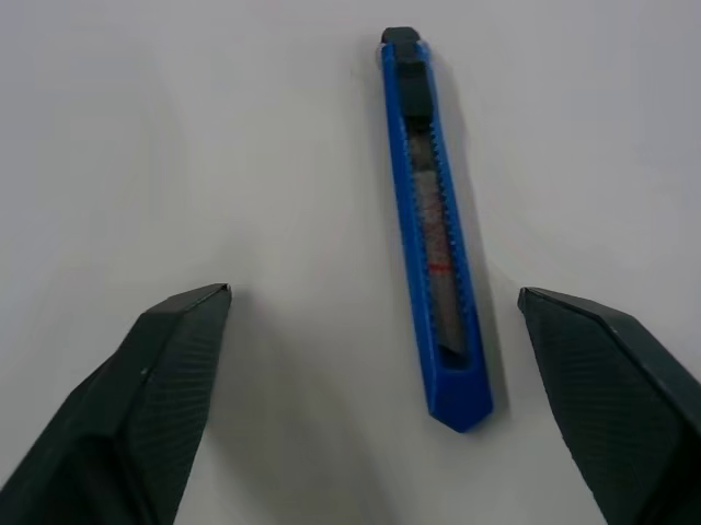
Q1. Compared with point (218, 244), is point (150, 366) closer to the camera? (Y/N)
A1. Y

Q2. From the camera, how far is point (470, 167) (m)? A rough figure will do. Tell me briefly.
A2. Point (470, 167) has a depth from the camera of 0.12m.

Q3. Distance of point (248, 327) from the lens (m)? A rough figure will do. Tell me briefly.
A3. In this image, the depth of point (248, 327) is roughly 0.10m.

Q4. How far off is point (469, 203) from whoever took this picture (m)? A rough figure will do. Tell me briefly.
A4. The range from the camera to point (469, 203) is 0.11m.

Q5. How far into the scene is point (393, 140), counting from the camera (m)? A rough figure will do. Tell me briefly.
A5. Judging by eye, point (393, 140) is 0.12m from the camera.

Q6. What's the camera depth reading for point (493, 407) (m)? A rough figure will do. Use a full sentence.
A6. Relative to the camera, point (493, 407) sits at a depth of 0.10m.

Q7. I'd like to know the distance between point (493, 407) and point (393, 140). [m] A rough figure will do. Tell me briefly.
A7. Point (493, 407) and point (393, 140) are 0.07m apart.

